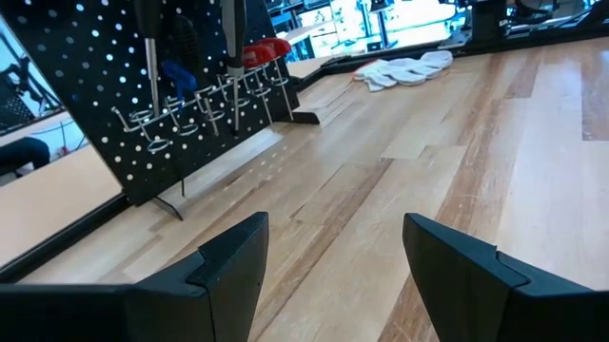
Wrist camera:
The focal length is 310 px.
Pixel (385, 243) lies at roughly 23.9 cm from the camera.
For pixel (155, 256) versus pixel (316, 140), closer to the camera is pixel (155, 256).
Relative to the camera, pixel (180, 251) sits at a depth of 31.1 cm.
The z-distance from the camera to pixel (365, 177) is 32.7 cm.
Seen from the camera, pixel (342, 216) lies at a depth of 28.3 cm.
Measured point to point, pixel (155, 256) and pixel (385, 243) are 23.4 cm apart.
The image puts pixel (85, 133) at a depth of 31.5 cm.
